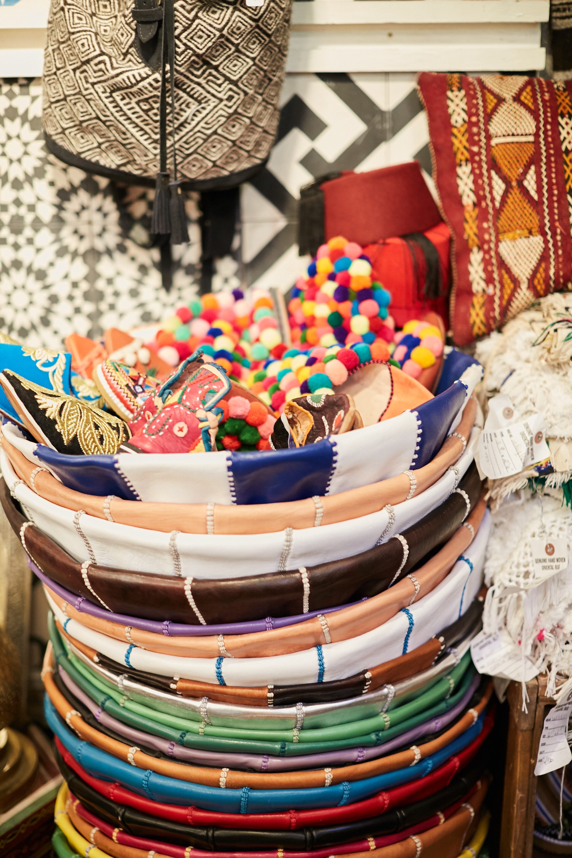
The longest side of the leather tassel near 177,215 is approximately 80 mm.
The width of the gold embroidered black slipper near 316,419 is 51 mm.
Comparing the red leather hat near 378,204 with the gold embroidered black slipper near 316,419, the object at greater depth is the red leather hat.
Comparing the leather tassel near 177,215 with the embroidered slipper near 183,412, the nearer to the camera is the embroidered slipper.
